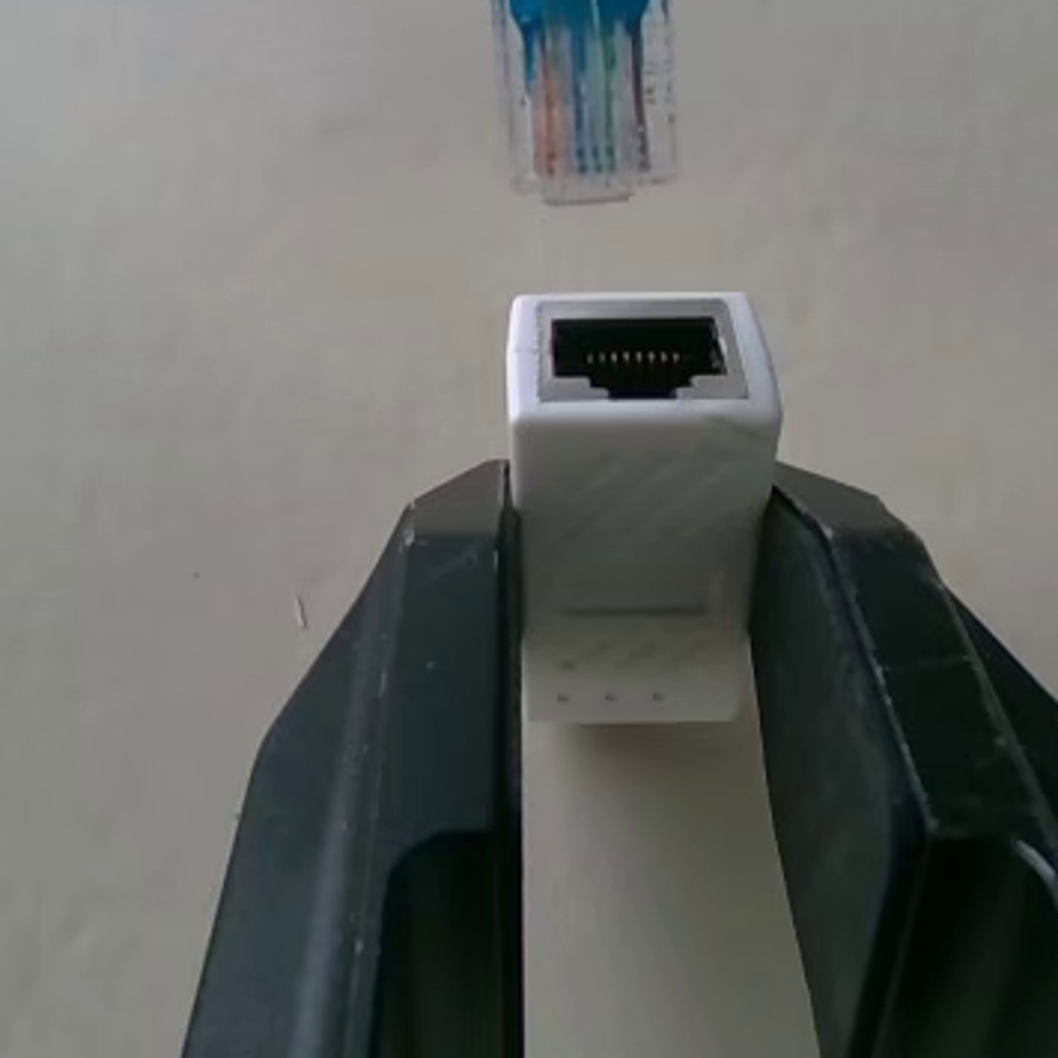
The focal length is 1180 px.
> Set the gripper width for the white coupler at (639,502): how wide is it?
1.9 cm.
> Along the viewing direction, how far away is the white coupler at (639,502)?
8.8 cm.
